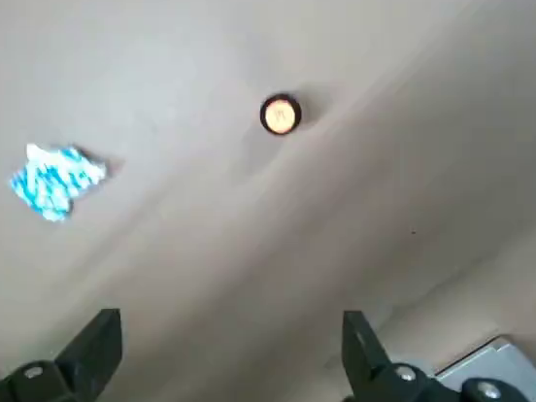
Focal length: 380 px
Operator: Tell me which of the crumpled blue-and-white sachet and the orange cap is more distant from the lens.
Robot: The crumpled blue-and-white sachet
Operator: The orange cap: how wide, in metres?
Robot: 0.044 metres
